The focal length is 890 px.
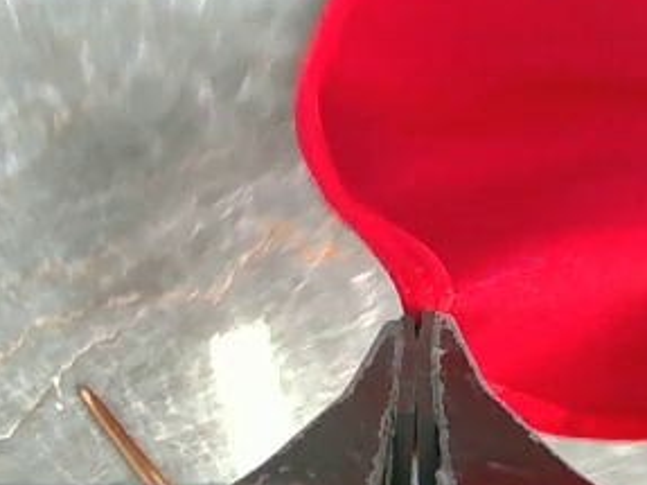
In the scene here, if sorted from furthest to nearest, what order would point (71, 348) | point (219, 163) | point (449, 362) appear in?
1. point (219, 163)
2. point (71, 348)
3. point (449, 362)

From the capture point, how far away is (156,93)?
0.36 metres

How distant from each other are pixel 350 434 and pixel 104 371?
0.27 m

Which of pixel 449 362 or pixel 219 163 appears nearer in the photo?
pixel 449 362

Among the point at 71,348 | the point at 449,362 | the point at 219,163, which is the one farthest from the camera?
the point at 219,163

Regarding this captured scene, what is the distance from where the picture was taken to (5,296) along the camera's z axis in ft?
1.09

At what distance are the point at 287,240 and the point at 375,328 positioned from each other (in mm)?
55

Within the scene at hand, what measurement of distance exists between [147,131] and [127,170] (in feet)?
0.06

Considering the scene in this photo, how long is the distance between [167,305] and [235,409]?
0.05 metres

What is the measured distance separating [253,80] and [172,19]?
4.0 centimetres

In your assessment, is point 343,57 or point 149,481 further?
point 343,57

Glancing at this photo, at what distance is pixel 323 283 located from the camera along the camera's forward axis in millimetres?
379

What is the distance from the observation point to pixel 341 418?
0.10 metres

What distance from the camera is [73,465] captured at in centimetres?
33.9

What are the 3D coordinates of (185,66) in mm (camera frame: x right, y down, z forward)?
(-54, -71, 361)

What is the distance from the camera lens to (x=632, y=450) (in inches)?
17.22

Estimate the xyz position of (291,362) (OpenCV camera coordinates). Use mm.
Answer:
(-12, 49, 372)

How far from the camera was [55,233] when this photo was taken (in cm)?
34.0

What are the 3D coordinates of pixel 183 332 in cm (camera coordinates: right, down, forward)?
(-5.4, 3.5, 35.6)

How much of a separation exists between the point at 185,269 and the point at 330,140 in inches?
3.18

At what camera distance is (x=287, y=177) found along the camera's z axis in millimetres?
375

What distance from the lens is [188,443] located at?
0.35m
